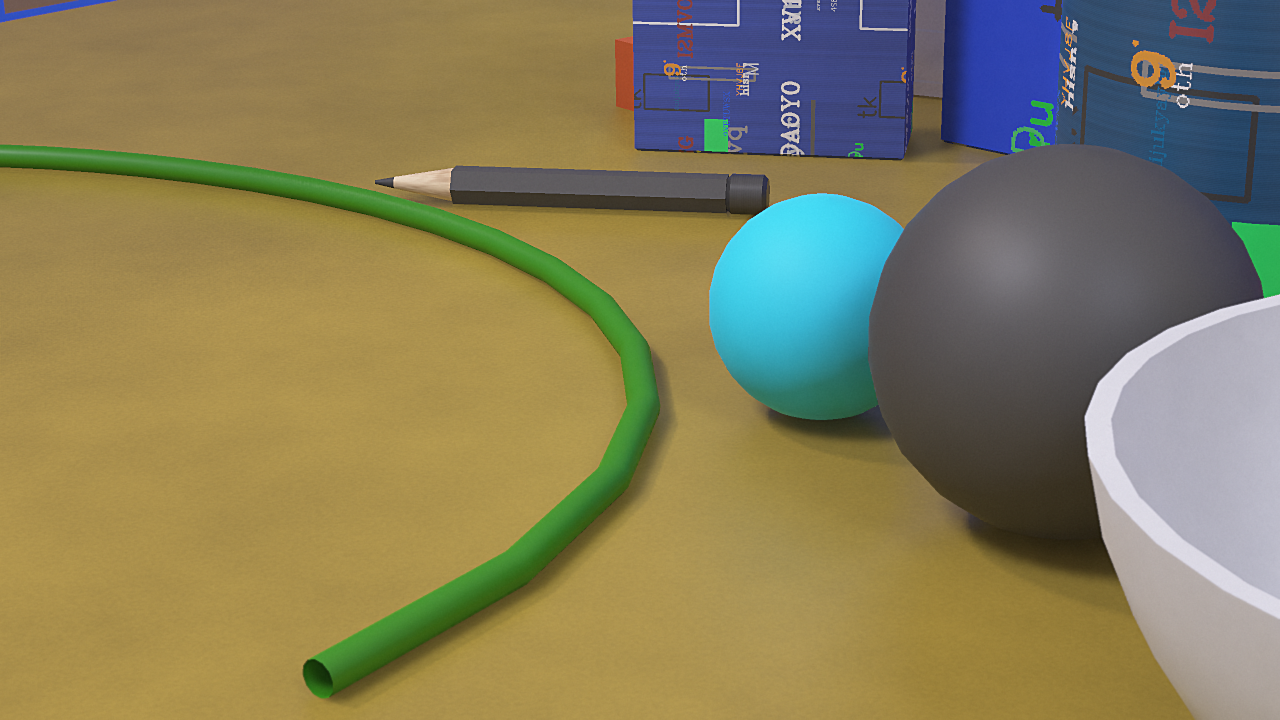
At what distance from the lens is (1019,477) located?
1.018 ft

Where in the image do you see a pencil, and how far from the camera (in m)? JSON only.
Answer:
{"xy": [591, 189], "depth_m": 0.503}

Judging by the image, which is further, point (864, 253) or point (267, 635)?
point (864, 253)

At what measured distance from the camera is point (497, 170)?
0.51 m

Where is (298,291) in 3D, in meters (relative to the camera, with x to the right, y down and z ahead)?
(-0.072, -0.014, 0.454)

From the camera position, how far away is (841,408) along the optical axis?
37.1 centimetres

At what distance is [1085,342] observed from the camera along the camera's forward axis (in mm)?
300

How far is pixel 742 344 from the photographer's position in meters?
0.37

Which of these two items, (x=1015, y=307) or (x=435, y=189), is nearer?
(x=1015, y=307)

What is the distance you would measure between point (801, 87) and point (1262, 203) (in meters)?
0.18

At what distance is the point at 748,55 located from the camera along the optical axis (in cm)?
54.3

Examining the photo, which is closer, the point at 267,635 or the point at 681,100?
the point at 267,635

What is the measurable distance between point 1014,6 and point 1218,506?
276mm

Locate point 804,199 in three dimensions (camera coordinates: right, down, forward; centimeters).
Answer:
(2.9, -2.8, 37.3)

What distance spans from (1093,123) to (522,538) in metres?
0.15

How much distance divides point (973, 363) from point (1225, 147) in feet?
0.33

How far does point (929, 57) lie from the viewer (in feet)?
1.98

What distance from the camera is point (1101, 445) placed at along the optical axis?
9.65 inches
